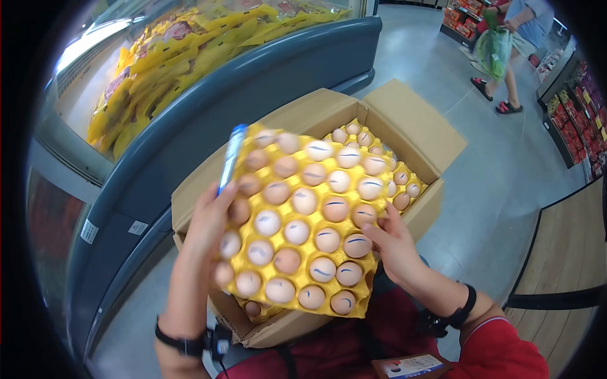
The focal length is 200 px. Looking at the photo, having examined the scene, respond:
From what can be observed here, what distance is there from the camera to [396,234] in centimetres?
25.9

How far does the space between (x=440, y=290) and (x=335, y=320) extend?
29.4 centimetres

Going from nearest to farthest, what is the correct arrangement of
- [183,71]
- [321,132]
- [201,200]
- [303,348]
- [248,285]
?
1. [201,200]
2. [248,285]
3. [183,71]
4. [303,348]
5. [321,132]

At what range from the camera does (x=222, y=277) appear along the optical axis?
0.246 meters

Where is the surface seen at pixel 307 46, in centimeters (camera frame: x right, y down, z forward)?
(-4.3, -40.5, 40.1)

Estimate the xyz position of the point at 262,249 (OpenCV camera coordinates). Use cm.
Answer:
(-8.7, 7.5, 26.4)

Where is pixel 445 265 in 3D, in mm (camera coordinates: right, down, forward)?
(525, 291, 686)

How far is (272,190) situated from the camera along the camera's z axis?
304 millimetres

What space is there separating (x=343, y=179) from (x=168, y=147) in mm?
449

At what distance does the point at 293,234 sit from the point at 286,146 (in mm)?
156

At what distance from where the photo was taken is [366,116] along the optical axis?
52.1cm

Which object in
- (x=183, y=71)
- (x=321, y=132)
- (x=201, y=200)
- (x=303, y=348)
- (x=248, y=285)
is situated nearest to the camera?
(x=201, y=200)

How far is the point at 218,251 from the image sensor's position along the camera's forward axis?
0.241 m

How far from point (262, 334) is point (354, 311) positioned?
0.661 ft

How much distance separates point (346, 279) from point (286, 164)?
0.687 feet

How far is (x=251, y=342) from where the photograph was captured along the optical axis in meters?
0.303

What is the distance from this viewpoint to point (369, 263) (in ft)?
0.958

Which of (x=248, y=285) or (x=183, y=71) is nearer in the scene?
(x=248, y=285)

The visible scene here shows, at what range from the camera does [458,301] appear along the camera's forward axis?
21.1 centimetres

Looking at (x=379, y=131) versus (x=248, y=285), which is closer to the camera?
(x=248, y=285)

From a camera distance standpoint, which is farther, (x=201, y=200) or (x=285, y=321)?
(x=285, y=321)

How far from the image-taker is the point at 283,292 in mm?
257

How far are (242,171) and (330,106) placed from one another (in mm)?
309
